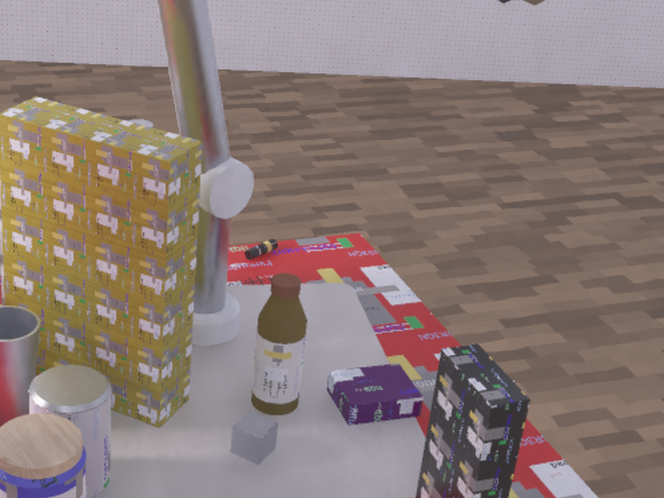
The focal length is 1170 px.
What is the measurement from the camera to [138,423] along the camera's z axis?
1184mm

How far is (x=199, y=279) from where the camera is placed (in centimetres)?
130.1

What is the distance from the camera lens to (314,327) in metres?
1.39

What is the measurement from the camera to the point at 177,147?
1.07 m

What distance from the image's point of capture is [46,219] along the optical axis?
44.59 inches

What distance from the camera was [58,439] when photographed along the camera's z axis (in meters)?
0.97

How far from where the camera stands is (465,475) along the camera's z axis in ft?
3.38

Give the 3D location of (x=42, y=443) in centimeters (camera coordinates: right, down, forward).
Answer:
(-24.4, 16.5, 96.8)

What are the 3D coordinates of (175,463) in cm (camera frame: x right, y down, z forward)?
(-15.3, 21.1, 113.4)

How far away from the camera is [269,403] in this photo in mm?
1217

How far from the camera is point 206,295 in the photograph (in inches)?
51.57
